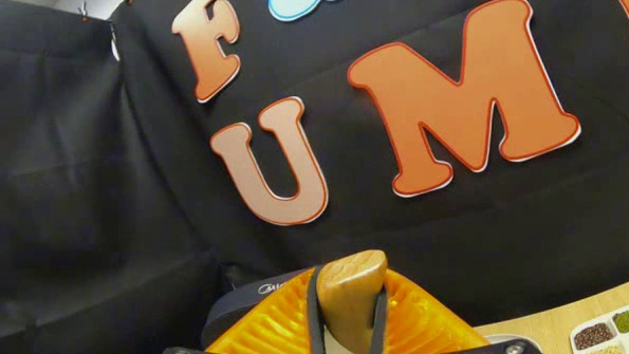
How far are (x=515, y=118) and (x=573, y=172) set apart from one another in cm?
16.3

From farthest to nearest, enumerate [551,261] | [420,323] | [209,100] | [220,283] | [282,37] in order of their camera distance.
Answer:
[220,283], [209,100], [282,37], [551,261], [420,323]

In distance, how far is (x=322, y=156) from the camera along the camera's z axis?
27.62 inches

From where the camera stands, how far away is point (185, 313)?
0.802 m

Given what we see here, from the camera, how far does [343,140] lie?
666mm

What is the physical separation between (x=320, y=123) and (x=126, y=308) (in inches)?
26.94

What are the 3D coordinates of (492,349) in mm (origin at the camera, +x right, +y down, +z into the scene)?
(46, 57, 73)

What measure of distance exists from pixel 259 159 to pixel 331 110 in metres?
0.236

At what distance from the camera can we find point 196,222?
39.10 inches

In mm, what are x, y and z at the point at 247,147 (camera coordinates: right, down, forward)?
(-160, -77, 800)

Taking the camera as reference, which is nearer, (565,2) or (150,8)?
(565,2)

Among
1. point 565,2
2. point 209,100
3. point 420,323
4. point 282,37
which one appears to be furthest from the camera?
point 209,100

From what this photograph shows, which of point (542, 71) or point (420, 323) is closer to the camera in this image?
point (420, 323)

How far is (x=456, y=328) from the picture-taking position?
0.310ft

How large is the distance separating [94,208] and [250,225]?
16.99 inches

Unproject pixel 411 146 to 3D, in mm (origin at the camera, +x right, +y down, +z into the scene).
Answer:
(178, -61, 599)

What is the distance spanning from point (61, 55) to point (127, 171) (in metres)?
0.463

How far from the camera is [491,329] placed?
0.586 metres

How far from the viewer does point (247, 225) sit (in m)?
0.949

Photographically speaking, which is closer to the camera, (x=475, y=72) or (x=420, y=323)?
(x=420, y=323)

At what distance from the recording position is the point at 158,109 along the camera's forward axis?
934mm

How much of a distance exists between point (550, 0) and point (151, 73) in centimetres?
105.8

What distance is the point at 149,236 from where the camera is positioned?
0.840 m
